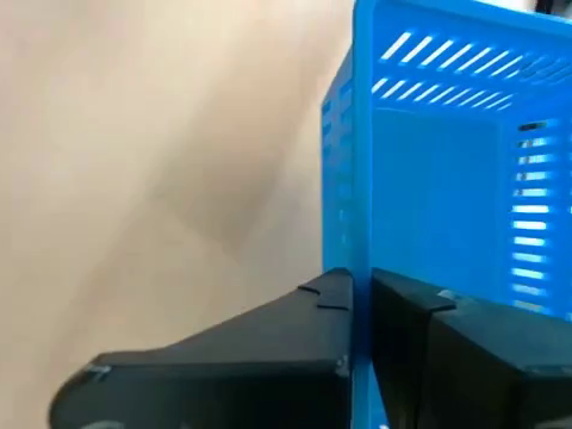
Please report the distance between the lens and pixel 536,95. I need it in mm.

150 millimeters

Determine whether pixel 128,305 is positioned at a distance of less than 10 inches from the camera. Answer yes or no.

Yes

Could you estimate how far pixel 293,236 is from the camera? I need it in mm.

179 millimeters

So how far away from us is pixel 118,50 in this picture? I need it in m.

0.133 meters

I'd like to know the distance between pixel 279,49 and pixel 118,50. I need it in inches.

2.7 inches

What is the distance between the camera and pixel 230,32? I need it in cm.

15.9 centimeters

